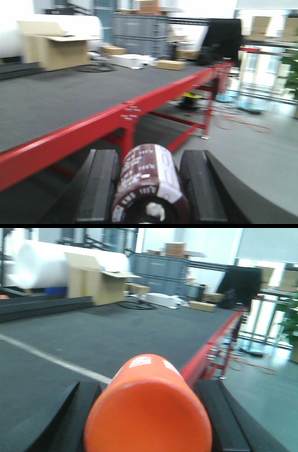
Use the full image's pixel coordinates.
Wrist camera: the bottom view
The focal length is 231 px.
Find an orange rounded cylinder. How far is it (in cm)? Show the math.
Pixel: (149, 400)
Opposite edges: (95, 403), (201, 403)
Size in the image = 201 - 95 = 106 px
Real size ≈ 4.1 cm
Depth = focal length · real size / size in the image = 231 · 4.1 / 106 = 8.9 cm
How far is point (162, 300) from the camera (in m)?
1.984
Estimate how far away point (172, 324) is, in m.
1.480
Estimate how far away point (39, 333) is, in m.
1.036
